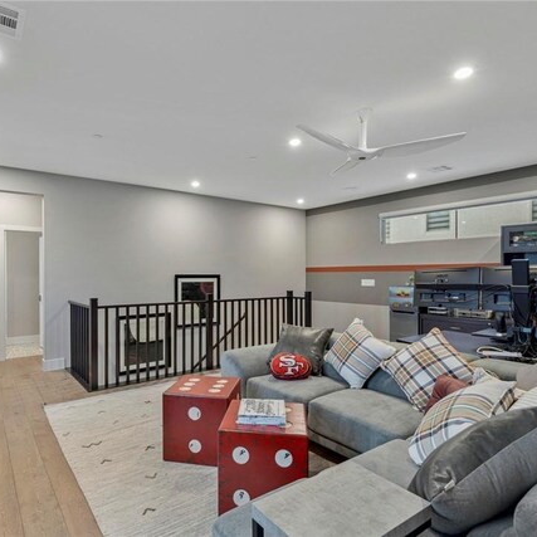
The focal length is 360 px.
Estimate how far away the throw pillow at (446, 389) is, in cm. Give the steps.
Endpoints: (424, 409), (468, 382)
Physical span ≈ 29.4 cm
Apparent span = √((468 − 424)² + (409 − 382)²) = 52 px
Distance = focal length × physical span ÷ apparent span = 360 × 29.4 ÷ 52 = 203.5 cm
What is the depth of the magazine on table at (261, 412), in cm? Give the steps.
Endpoints: (237, 411), (286, 414)
Physical span ≈ 27.9 cm
Apparent span = √((286 − 237)² + (414 − 411)²) = 49 px
Distance = focal length × physical span ÷ apparent span = 360 × 27.9 ÷ 49 = 205.0 cm
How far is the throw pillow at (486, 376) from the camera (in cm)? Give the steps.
Endpoints: (471, 383), (499, 378)
Physical span ≈ 15.2 cm
Apparent span = √((499 − 471)² + (383 − 378)²) = 28 px
Distance = focal length × physical span ÷ apparent span = 360 × 15.2 ÷ 28 = 195.4 cm
